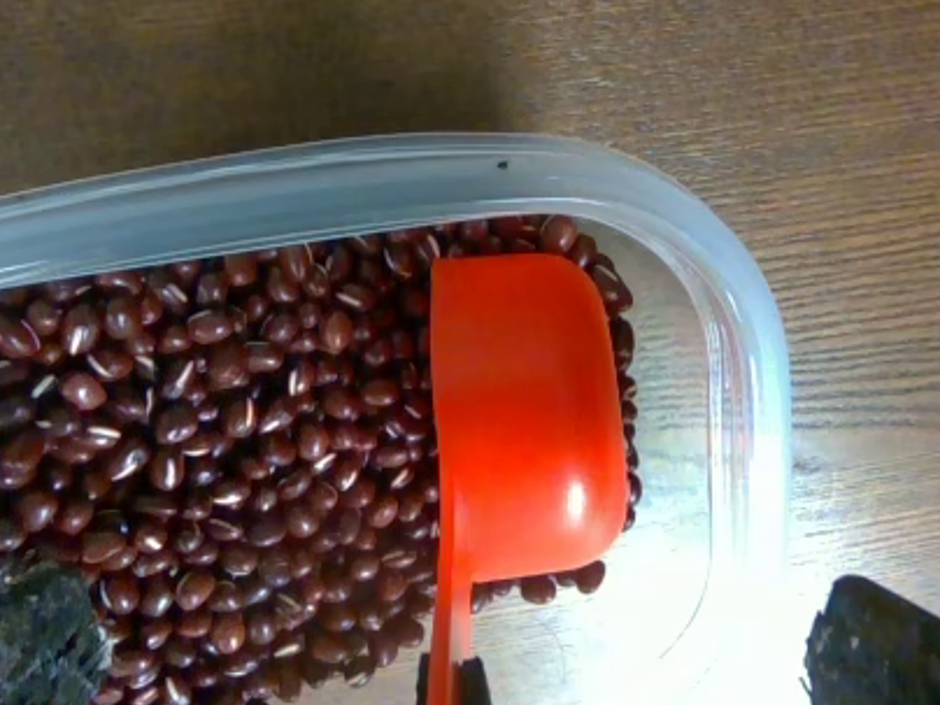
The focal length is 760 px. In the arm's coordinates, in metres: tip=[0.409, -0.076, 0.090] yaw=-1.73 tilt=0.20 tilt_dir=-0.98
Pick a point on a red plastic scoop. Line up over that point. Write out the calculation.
Red plastic scoop: at (533, 485)
Where the gripper would land: (424, 434)
Error right in the image ≈ 0.015 m
Error up in the image ≈ 0.001 m
Image right, in the arm's axes = (cos(yaw), sin(yaw)) = (cos(-1.73), sin(-1.73)) = (-0.159, -0.987)
Image up, in the arm's axes = (-sin(yaw), cos(yaw)) = (0.987, -0.159)
Move = error right × image right + error up × image up = 0.015 × (-0.159, -0.987) + 0.001 × (0.987, -0.159) = (-0.001, -0.015) m
New position = tip + move = (0.409, -0.076) + (-0.001, -0.015) = (0.408, -0.091) m
Distance to move = √((-0.001)² + (-0.015)²) = 0.015 m
Lined up before moving (within 0.02 m)? 0.015 < 0.02, so yes
